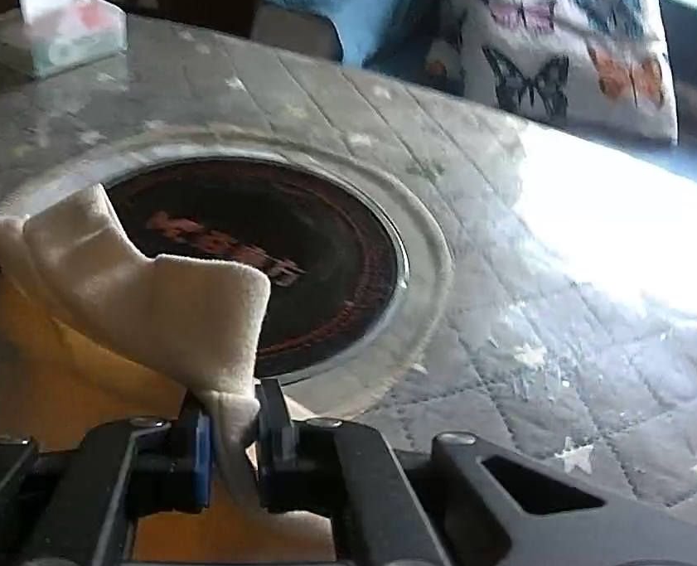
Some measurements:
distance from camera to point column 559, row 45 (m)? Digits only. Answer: 1.38
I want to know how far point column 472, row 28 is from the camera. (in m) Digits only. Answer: 1.44
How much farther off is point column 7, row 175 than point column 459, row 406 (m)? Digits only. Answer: 0.10
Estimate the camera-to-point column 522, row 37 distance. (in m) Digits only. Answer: 1.39
